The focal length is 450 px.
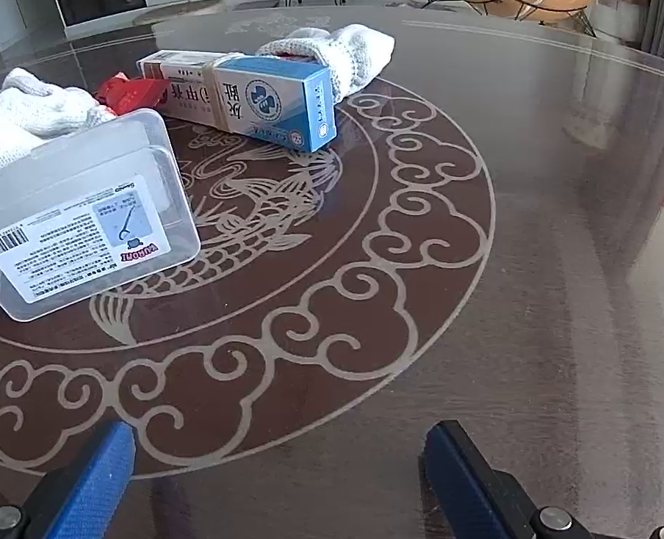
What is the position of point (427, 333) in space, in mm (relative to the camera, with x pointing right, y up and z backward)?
(32, -21, -147)

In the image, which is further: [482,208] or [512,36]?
[512,36]

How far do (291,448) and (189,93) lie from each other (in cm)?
20.8

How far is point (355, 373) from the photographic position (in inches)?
5.42

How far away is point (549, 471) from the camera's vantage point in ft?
0.364

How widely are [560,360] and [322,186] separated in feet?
0.415

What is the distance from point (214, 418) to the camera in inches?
5.04

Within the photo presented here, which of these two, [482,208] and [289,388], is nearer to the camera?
[289,388]

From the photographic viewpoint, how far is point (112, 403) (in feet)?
0.432

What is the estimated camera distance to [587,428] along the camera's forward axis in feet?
0.390

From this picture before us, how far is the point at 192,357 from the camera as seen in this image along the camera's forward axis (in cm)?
14.4

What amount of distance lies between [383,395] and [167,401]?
0.068 metres

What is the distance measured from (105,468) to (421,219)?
0.492 feet

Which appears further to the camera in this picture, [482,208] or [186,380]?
[482,208]

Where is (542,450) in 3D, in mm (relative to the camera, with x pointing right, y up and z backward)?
(64, -52, -116)

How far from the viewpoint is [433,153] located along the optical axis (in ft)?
0.725

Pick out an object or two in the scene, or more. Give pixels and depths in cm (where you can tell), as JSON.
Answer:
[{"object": "carton", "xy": [269, 95], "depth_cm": 20.6}, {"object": "socks", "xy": [335, 48], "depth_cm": 23.5}, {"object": "red packet", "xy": [129, 92], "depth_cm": 23.4}, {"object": "clear plastic box", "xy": [78, 228]}]

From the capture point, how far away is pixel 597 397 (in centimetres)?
12.6
